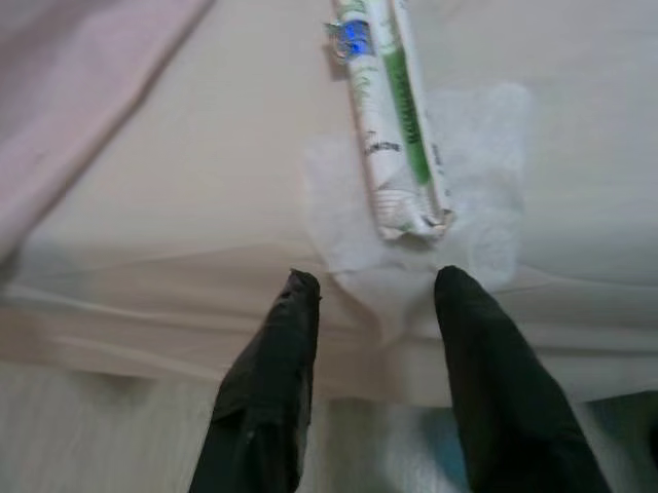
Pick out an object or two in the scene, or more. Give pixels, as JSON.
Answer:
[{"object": "clear plastic wrapper", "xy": [473, 175]}]

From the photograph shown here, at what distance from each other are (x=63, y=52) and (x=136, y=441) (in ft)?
1.77

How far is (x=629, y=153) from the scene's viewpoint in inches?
5.70

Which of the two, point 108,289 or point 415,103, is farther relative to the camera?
point 108,289

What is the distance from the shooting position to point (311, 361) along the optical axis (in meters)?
0.08

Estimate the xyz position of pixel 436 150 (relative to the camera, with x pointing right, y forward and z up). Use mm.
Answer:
(37, 154, 35)

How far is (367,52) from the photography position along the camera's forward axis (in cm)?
17.4

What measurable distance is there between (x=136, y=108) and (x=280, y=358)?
167 mm

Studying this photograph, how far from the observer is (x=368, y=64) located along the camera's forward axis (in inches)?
6.79

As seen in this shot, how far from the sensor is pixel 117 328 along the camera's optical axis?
0.25m

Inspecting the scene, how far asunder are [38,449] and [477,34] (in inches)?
28.82

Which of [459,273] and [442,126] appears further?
[442,126]

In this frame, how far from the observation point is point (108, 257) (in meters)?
0.19

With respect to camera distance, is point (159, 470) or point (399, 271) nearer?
point (399, 271)

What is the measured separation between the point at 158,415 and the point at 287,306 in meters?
0.58

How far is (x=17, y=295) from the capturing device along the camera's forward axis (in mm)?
209

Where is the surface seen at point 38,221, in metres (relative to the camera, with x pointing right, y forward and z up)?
(-0.128, 0.181, 0.010)

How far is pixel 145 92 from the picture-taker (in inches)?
7.62
